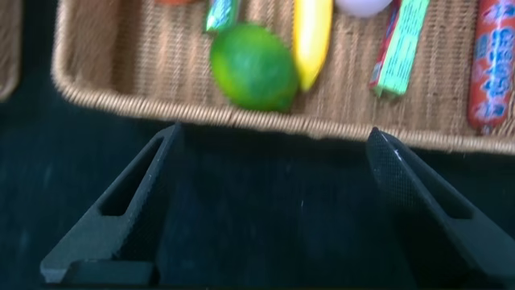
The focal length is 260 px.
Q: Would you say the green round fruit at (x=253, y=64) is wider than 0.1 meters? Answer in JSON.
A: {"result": false}
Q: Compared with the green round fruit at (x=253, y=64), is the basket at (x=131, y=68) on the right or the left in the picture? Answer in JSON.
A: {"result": "left"}
